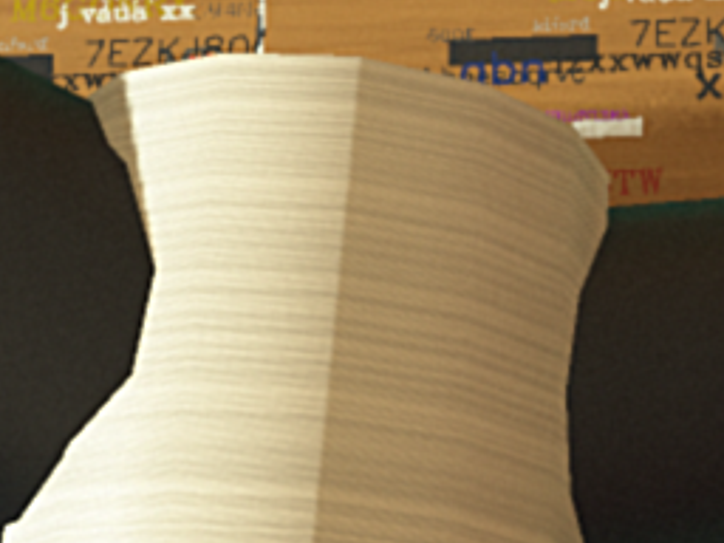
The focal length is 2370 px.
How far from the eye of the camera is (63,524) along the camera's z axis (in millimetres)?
261

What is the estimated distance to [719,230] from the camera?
297 mm

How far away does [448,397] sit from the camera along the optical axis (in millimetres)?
259

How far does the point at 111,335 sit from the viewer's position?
0.862 ft

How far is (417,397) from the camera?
0.258 m
